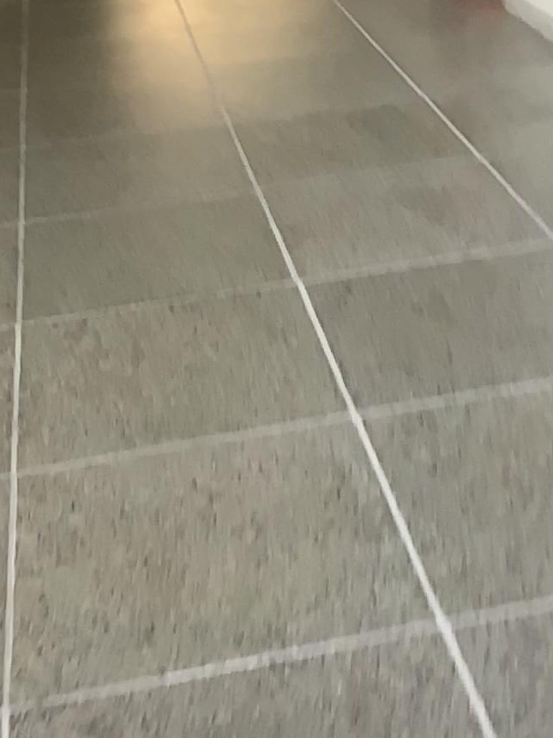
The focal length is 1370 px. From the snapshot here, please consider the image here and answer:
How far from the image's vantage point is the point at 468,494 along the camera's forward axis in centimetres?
259

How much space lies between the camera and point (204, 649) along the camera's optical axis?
7.49 ft

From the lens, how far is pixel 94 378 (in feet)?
10.2

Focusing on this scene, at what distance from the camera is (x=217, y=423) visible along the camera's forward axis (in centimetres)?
289

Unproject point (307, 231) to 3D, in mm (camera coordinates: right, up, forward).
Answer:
(84, 376, 3741)

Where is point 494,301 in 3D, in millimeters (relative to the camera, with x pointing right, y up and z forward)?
(521, 160, 3273)

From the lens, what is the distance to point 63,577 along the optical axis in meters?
2.48

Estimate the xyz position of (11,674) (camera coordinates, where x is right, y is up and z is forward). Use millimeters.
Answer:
(-417, -479, 2273)

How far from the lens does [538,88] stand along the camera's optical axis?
468cm

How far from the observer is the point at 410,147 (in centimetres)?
426

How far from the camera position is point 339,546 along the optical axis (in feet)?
8.17

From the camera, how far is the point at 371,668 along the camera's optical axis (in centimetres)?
220
